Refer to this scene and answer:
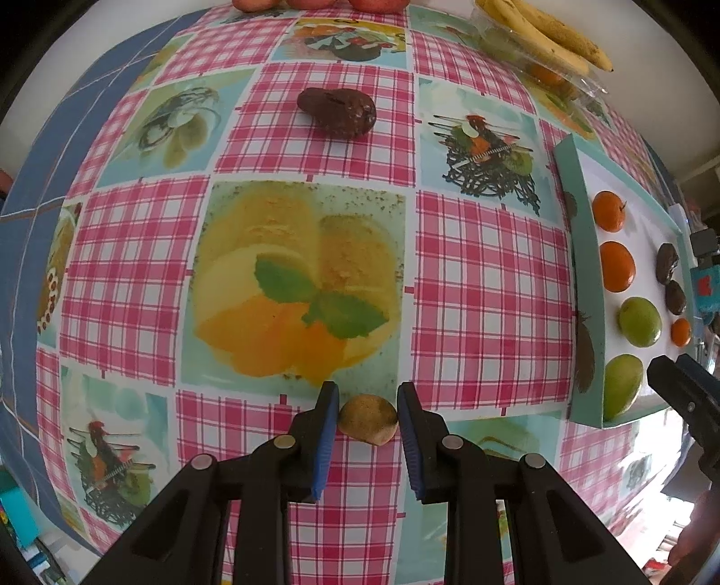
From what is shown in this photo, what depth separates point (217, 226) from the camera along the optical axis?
130mm

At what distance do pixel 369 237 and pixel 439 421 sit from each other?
0.096 m

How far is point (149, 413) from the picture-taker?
113 mm

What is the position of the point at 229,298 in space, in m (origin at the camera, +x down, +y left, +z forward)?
(-0.009, 0.068, 0.127)

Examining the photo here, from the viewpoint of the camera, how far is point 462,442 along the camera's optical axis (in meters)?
0.073

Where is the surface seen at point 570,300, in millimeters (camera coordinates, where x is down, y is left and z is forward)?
(-11, -146, 156)

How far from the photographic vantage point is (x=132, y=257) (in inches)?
4.73

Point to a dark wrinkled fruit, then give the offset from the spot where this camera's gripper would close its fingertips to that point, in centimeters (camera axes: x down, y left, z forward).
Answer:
(338, 112), offset (-14.7, 1.4, -0.9)

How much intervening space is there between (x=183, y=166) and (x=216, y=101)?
0.066 meters

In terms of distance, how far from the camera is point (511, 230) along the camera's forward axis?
15.4cm

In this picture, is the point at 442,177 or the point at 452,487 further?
the point at 442,177

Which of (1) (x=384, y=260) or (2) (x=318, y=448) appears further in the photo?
(1) (x=384, y=260)

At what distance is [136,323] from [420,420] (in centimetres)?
15.4

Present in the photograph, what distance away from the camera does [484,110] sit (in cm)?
16.3

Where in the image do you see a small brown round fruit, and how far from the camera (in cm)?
[367, 418], 11.0 cm

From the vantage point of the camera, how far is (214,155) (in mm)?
133

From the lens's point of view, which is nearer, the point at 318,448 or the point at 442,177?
the point at 318,448

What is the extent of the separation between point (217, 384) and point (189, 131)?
0.172 m

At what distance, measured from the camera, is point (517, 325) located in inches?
5.80
